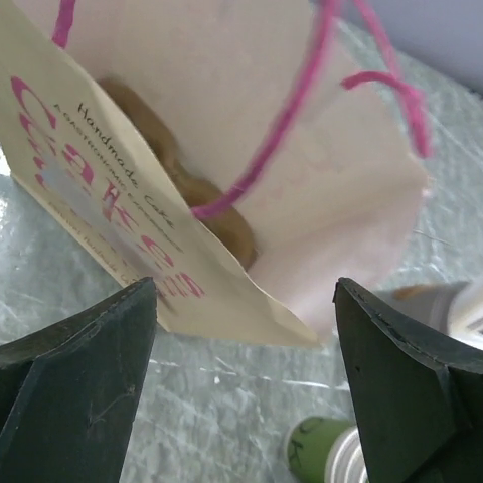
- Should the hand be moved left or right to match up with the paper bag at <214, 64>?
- Confirmed: left.
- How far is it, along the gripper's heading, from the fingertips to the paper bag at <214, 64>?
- Around 0.183 m forward.
